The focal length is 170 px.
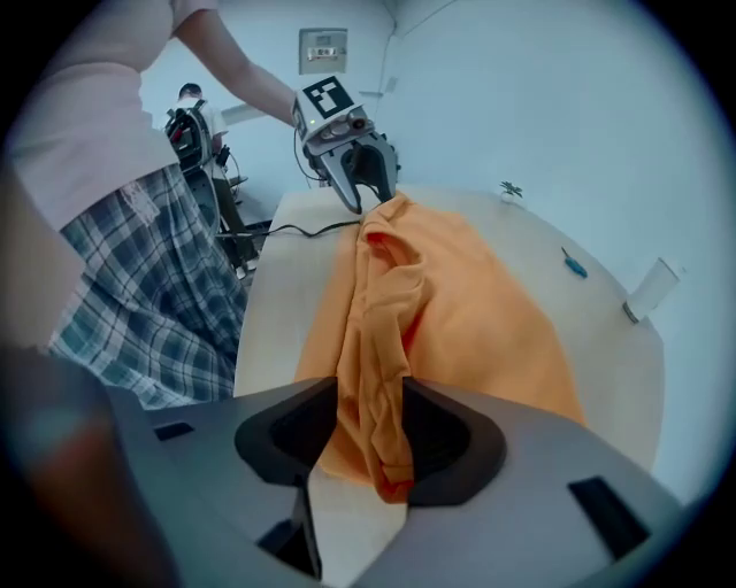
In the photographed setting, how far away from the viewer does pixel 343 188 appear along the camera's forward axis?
213 millimetres

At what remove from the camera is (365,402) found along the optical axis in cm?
10.2

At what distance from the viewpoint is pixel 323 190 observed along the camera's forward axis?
1.547 feet

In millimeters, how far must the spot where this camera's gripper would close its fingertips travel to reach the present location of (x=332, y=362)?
27

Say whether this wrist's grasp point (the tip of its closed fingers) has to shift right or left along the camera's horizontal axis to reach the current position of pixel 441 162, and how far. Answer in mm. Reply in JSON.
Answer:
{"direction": "right", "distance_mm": 672}

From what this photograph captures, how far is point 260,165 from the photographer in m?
1.46

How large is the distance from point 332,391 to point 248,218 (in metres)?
2.48

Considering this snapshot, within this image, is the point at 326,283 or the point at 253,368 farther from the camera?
the point at 326,283

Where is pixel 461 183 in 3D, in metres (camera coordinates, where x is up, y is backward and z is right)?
(1.113, -1.456, 0.938)

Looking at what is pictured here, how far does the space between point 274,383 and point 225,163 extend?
240.4 centimetres

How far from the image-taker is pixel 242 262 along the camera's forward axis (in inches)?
54.27

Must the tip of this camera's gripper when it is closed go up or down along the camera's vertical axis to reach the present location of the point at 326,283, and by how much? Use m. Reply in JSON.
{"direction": "up", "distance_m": 0.066}

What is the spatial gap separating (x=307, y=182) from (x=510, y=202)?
193.6 cm

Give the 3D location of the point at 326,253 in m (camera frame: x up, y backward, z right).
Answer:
(0.060, -0.252, -0.064)

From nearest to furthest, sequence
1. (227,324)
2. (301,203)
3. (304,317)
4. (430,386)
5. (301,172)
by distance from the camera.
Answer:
(430,386)
(304,317)
(227,324)
(301,203)
(301,172)

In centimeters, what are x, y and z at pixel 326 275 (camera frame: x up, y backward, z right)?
(2.4, -22.0, -5.5)

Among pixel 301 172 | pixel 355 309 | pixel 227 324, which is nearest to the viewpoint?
pixel 355 309

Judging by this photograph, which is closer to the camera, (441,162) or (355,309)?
(355,309)

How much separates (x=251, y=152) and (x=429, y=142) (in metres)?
1.80

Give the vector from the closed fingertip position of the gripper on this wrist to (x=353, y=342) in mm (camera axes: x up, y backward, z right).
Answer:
(16, -21, -4)

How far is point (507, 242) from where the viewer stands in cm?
29.4

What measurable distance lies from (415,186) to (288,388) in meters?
0.76

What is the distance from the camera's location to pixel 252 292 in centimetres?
19.8

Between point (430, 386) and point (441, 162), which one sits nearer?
point (430, 386)

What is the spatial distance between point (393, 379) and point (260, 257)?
0.853 ft

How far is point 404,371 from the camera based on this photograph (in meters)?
0.10

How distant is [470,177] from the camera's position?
1418 millimetres
